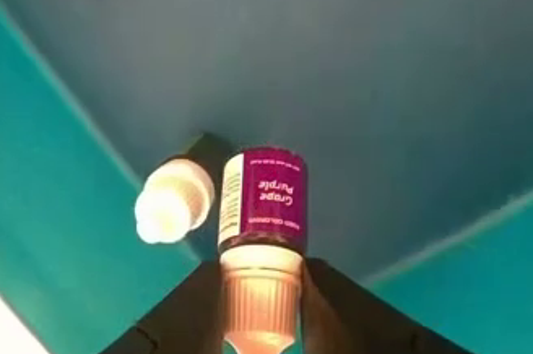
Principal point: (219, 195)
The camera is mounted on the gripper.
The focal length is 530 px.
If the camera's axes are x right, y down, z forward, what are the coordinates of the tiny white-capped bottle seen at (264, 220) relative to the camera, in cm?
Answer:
0.9, 0.5, 10.2
